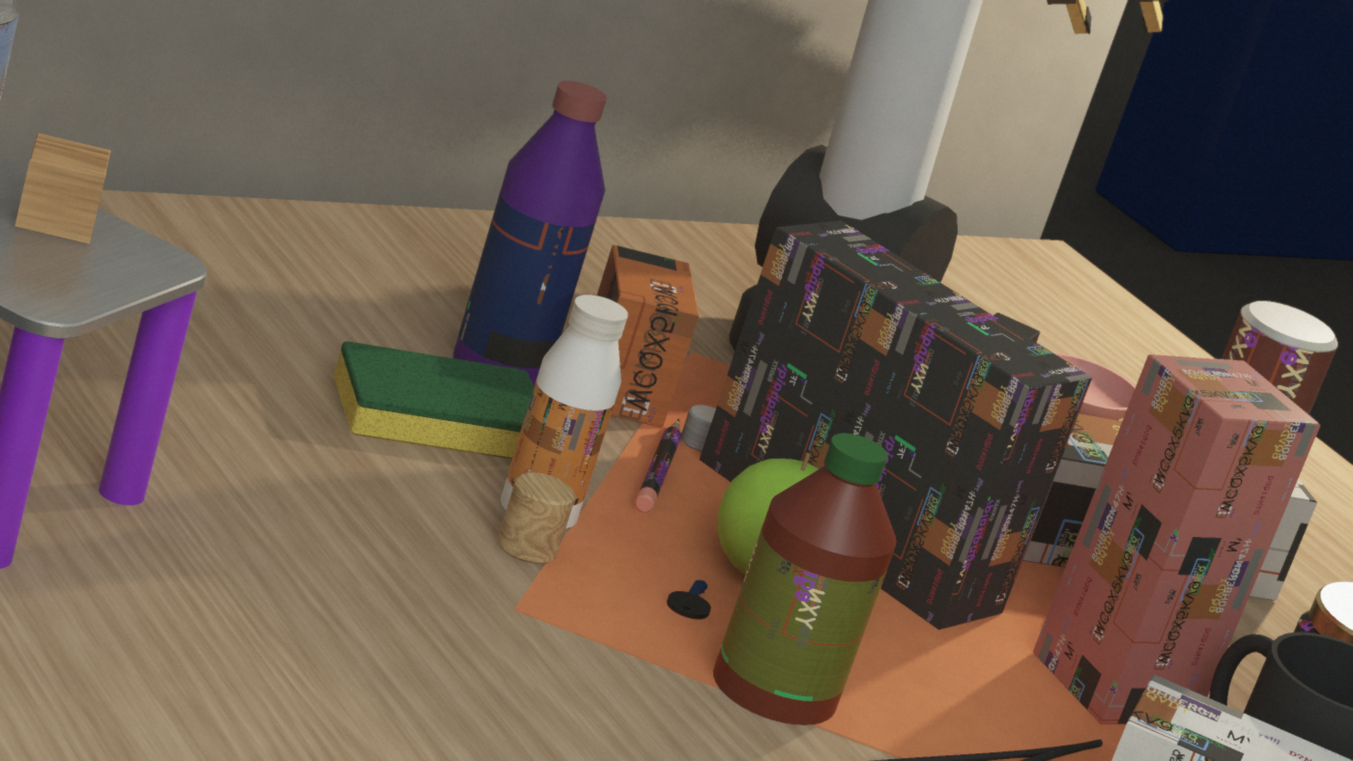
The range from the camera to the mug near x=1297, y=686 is 163cm.
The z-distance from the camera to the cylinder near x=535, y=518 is 170cm.
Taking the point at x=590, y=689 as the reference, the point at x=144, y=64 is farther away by 41cm.
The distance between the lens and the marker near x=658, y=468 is 184cm.
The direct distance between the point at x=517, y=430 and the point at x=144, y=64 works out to 39cm.
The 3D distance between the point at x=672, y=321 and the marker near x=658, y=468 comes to 10cm.
